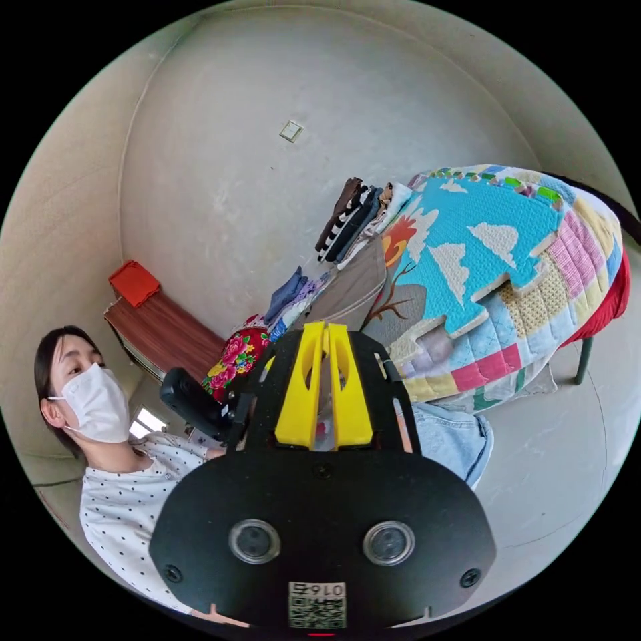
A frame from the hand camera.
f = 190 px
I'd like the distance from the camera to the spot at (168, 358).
1483 mm
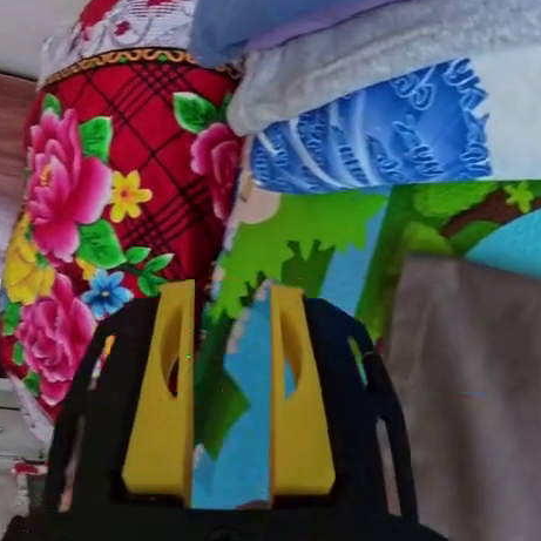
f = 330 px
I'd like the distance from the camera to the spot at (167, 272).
394 mm
